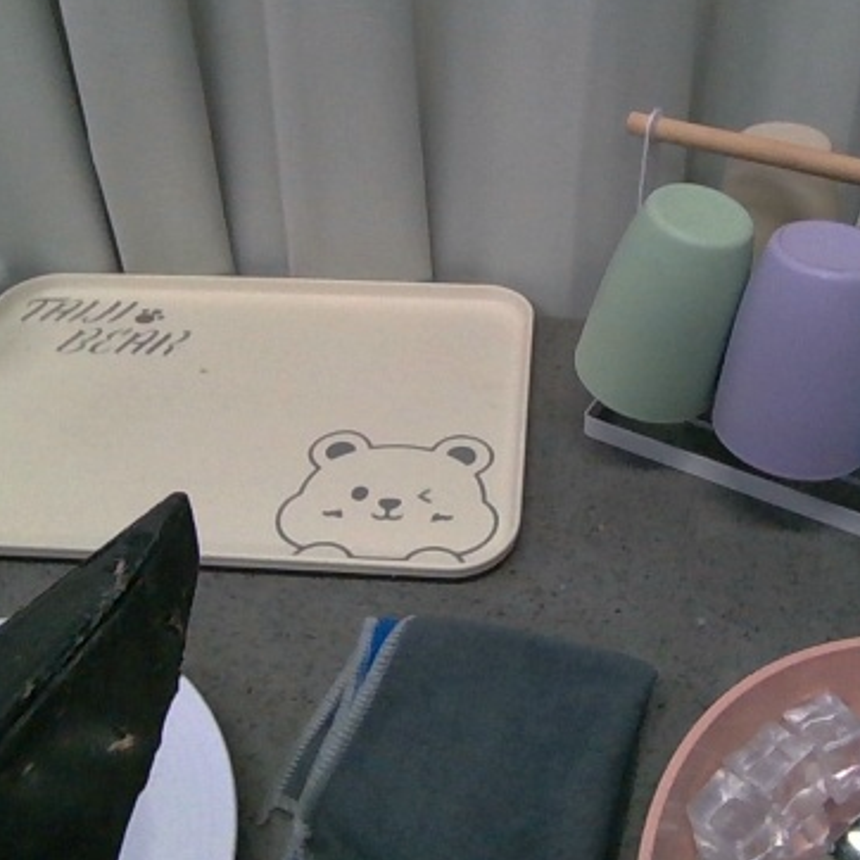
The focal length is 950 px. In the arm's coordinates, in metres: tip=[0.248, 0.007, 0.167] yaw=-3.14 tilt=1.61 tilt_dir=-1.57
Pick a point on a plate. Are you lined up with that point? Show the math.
Plate: at (184, 823)
Spot straight below the gripper: below the picture
Error right in the picture ~ -0.128 m
Error up in the picture ~ 0.139 m
Picture right, in the arm's axes = (cos(yaw), sin(yaw)) = (cos(-3.14), sin(-3.14)) = (-1.000, -0.002)
Picture up, in the arm's axes = (-sin(yaw), cos(yaw)) = (0.002, -1.000)
Move = error right * picture right + error up * picture up = -0.128 * (-1.000, -0.002) + 0.139 * (0.002, -1.000) = (0.128, -0.139) m
Target = tip + move = (0.248, 0.007) + (0.128, -0.139) = (0.376, -0.132) m
Distance to move = sqrt(0.128**2 + (-0.139)**2) = 0.189 m
Lined up (within 0.02 m)? 0.189 >= 0.02, so no
